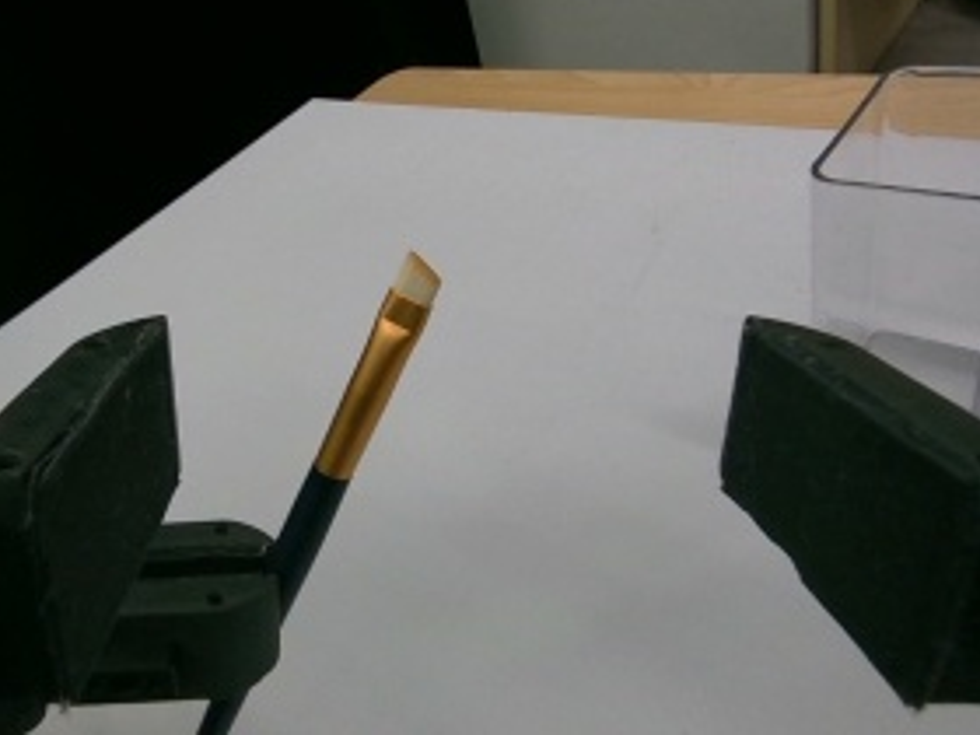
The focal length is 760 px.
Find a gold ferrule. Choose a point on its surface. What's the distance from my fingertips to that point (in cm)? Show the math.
Where the fingertips would meet: pixel (443, 358), depth ≈ 11.2 cm
Gold ferrule: pixel (404, 316), depth ≈ 12.2 cm
Ahead = object depth − fingertip depth = 12.2 − 11.2 = 1.0 cm
Right of the fingertips ≈ -0.5 cm
Down from the fingertips ≈ -0.6 cm
Straight-line distance = √(ahead² + right² + down²) = √(1.0² + (-0.5)² + (-0.6)²) = 1.3 cm
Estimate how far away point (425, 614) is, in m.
0.244
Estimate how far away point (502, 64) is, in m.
1.771
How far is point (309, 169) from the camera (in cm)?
53.7
